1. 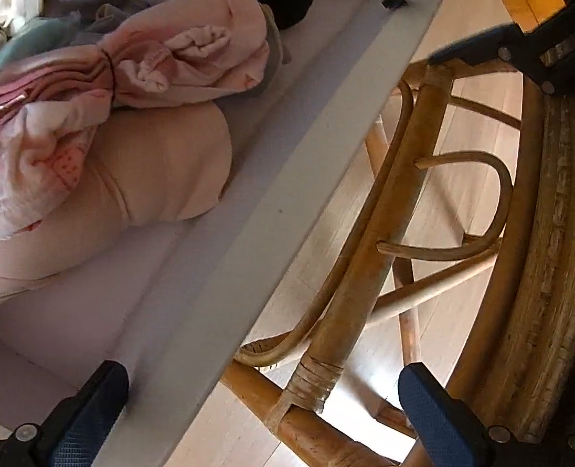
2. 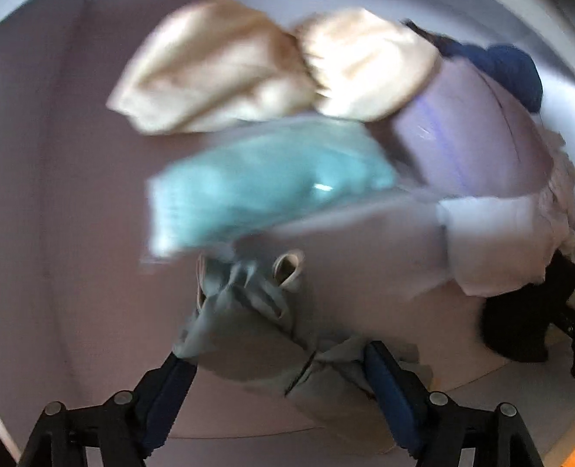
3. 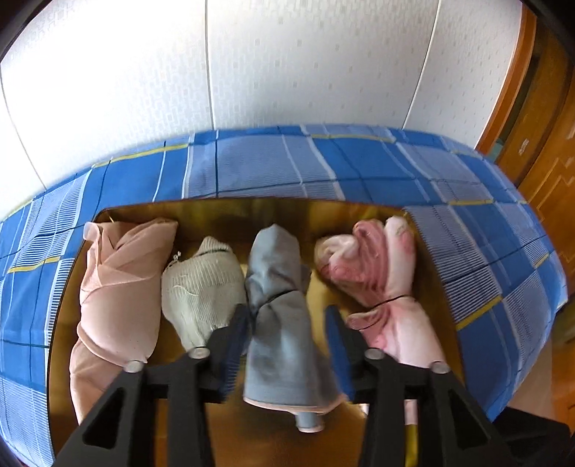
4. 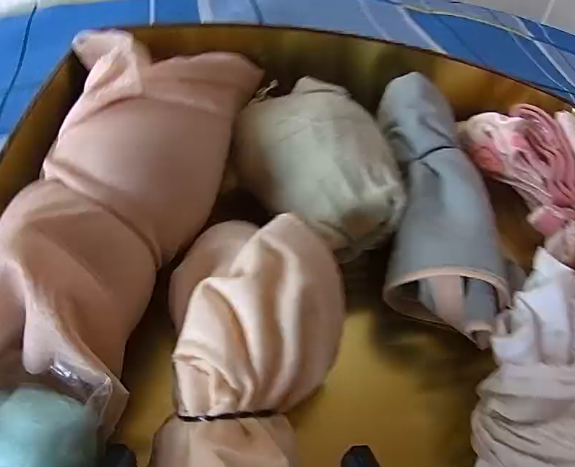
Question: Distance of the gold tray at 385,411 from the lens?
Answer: 14.5 cm.

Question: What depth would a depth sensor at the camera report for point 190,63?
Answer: 16.8 cm.

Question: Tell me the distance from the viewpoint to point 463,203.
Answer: 15.6 cm.

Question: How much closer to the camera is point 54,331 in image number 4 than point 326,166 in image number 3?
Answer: 20.5 cm.

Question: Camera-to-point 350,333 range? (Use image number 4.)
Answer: 16.2 cm.

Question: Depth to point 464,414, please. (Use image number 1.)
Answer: 7.0 cm.

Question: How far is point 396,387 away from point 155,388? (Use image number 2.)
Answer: 7.7 cm.

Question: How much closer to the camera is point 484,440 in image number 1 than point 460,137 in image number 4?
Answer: 15.8 cm.

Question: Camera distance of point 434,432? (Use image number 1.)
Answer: 7.1 cm.

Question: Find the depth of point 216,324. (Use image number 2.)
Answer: 9.2 cm.

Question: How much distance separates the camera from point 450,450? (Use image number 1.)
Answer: 6.1 cm.

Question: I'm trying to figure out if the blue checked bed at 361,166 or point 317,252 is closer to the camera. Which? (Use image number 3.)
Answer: Point 317,252.

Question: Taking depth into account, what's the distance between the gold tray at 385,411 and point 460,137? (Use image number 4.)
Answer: 14.4 cm.

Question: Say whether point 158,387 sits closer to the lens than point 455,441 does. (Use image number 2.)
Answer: Nope.

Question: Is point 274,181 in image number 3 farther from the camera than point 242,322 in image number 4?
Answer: Yep.

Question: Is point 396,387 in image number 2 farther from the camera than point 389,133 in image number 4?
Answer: Nope.

